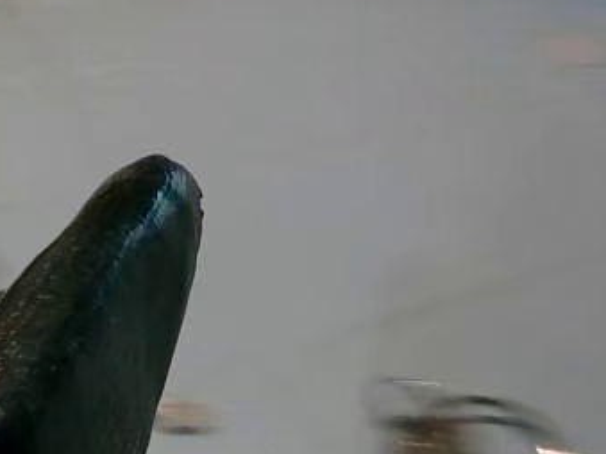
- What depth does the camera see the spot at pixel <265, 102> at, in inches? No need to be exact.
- 14 in
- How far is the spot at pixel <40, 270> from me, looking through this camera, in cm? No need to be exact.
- 7 cm
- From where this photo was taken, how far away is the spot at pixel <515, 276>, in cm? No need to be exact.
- 25 cm
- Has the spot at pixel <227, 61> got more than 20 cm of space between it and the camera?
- yes
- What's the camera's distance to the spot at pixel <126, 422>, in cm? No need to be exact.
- 8 cm
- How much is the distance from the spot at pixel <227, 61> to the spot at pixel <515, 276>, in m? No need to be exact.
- 0.22 m
